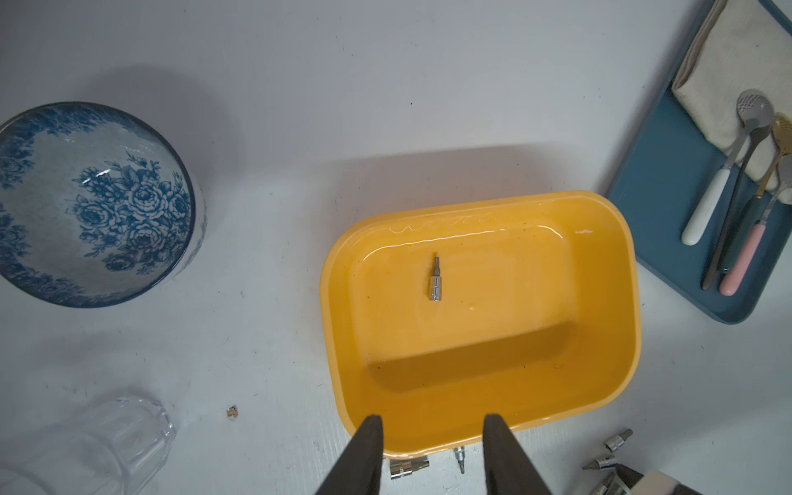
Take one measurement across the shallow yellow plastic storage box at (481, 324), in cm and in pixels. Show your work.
True size: about 25.2 cm
Opposite edges: (326, 345), (638, 303)
Size in pixels = sqrt((638 - 326)^2 + (345 - 303)^2) = 315 px
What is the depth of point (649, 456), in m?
0.312
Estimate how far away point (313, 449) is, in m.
0.252
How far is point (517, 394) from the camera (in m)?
0.242
